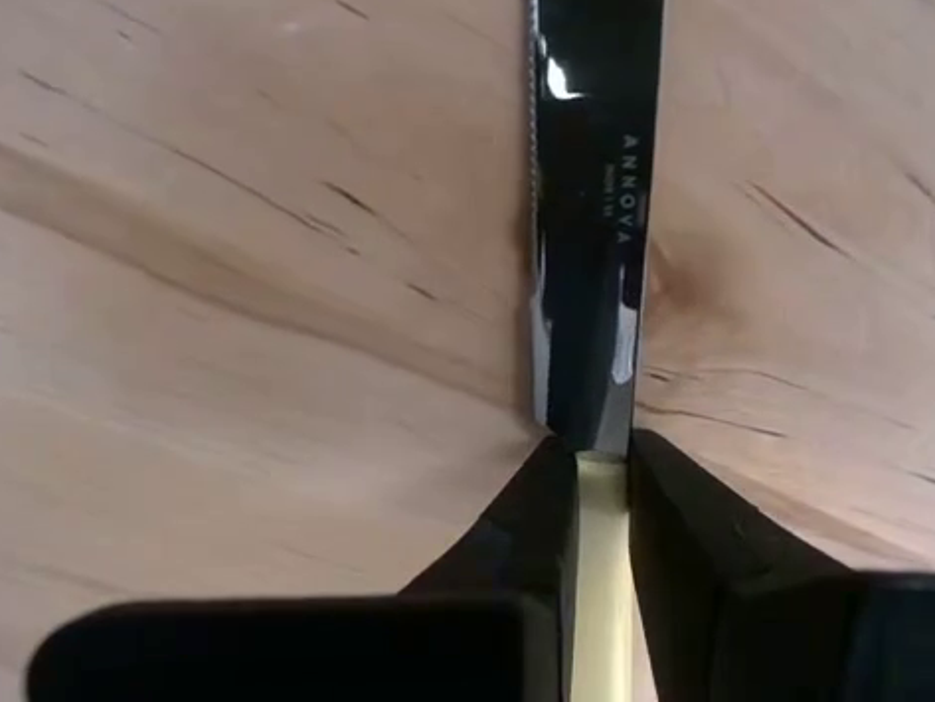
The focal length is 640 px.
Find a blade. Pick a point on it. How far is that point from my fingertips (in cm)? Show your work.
Where the fingertips would meet: at (599, 457), depth ≈ 10.9 cm
Blade: at (588, 145), depth ≈ 6.8 cm
Ahead = object depth - fingertip depth = 6.8 - 10.9 = -4.1 cm
Right of the fingertips ≈ -0.5 cm
Down from the fingertips ≈ -4.0 cm
Total distance = √(ahead² + right² + down²) = √((-4.1)² + (-0.5)² + (-4.0)²) = 5.7 cm
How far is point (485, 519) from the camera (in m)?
0.07
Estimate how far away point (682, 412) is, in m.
0.09
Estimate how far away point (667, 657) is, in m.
0.08
